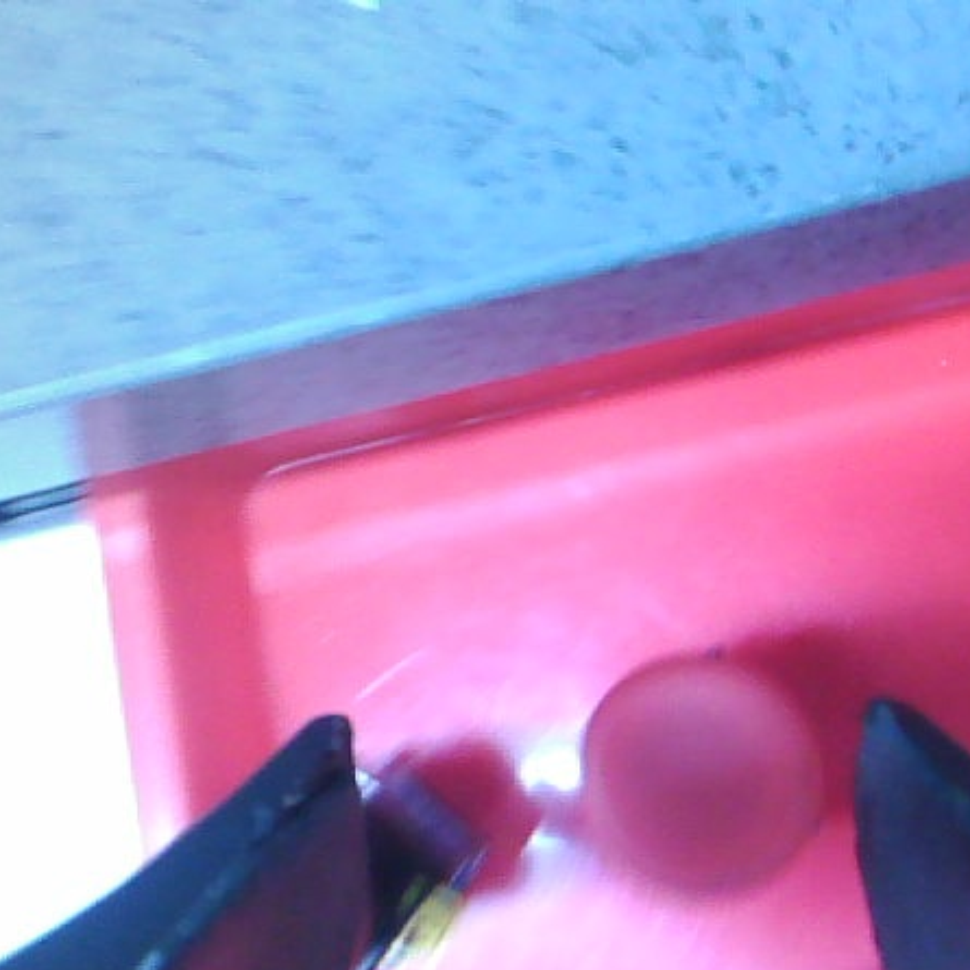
As for the red button and the red tray, the farther away is the red tray.
The true width of the red button is 4 cm.
The real-world distance between the red button at [698, 768] and the red tray at [960, 482] is approximately 11 cm.
